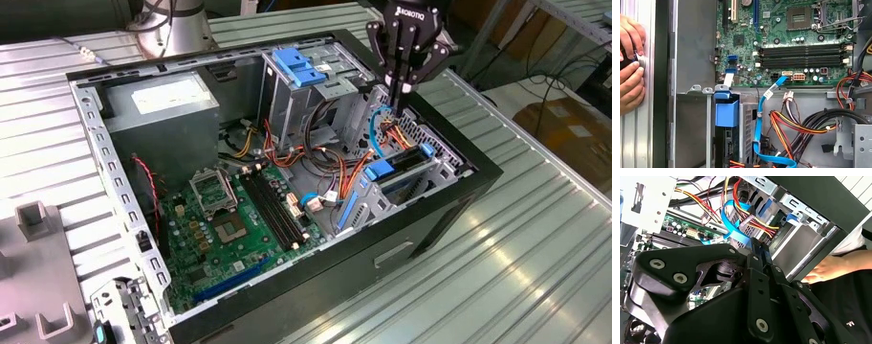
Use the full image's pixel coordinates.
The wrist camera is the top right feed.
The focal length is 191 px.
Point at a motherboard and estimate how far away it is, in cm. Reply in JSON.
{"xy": [795, 25], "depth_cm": 33.5}
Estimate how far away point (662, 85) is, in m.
0.225
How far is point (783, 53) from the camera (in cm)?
33.6
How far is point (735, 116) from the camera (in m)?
0.221
